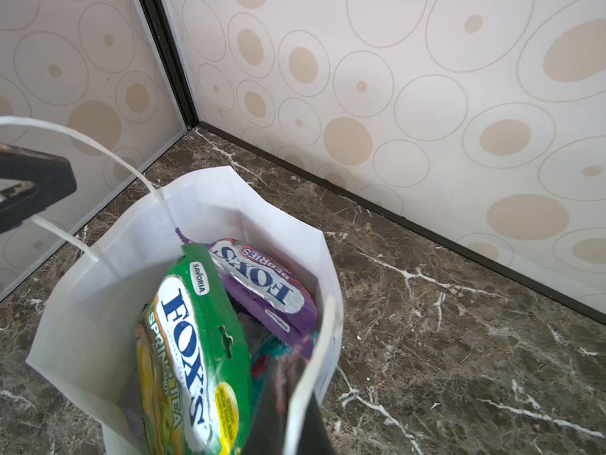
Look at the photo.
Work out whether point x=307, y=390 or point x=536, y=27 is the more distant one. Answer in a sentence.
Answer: In this photo, of point x=307, y=390 and point x=536, y=27, the more distant one is point x=536, y=27.
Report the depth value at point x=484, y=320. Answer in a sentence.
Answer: Point x=484, y=320 sits 47.1 cm from the camera.
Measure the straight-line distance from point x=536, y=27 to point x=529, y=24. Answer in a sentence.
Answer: The 3D distance between point x=536, y=27 and point x=529, y=24 comes to 0.8 cm.
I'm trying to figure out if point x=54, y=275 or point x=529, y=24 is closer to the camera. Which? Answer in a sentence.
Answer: Weighing point x=54, y=275 against point x=529, y=24 for camera distance, the nearer is point x=529, y=24.
